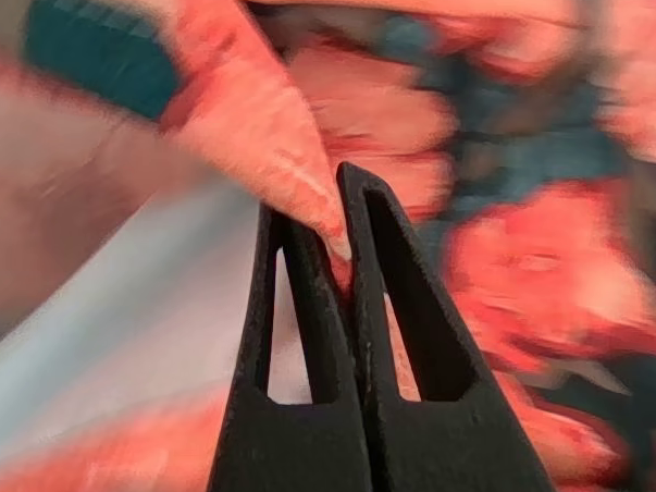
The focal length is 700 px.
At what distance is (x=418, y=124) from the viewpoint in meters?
0.210

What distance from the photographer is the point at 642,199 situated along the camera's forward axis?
20.4 cm

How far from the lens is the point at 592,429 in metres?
0.220

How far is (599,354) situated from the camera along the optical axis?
8.36 inches

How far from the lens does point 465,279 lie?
0.731ft

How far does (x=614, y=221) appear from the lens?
0.684 feet

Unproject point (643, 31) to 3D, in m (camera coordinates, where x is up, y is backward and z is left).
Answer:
(0.056, -0.188, -0.082)

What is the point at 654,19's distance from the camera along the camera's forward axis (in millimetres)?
186

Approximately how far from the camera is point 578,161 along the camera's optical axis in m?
0.209

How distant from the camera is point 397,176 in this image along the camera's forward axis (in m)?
0.214

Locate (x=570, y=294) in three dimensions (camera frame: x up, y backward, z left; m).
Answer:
(-0.014, -0.213, -0.071)
